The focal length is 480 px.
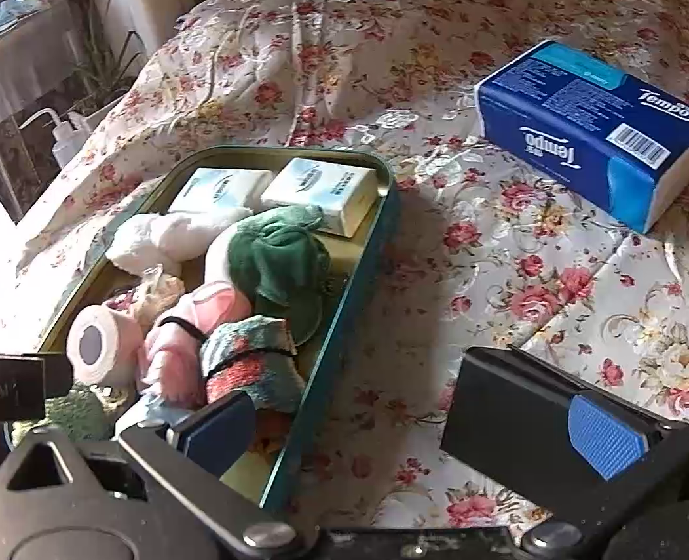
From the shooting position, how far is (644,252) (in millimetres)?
279

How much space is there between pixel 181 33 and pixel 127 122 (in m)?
0.12

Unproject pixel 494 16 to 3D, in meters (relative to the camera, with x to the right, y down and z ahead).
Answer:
(0.155, -0.288, 0.459)

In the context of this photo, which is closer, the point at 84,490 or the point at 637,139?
the point at 84,490

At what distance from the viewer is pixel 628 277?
27.5 centimetres

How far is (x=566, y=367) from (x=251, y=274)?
0.19 meters

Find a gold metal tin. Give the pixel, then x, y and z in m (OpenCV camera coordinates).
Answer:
[337, 341], at (-0.004, 0.034, 0.269)

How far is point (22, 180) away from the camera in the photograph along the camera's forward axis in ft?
3.32

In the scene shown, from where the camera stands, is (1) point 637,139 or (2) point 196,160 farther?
(2) point 196,160

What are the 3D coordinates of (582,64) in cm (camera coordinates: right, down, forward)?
(17.5, -16.5, 31.3)

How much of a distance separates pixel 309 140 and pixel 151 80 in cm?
22.1

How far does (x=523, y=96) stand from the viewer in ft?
1.02

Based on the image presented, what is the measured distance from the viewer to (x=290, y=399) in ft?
0.77

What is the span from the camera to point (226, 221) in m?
0.32

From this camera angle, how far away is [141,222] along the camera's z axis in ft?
1.09

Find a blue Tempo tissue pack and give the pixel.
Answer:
(593, 132)

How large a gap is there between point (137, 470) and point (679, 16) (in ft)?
2.24

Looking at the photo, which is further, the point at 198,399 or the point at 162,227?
the point at 162,227

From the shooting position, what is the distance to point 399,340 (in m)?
0.30
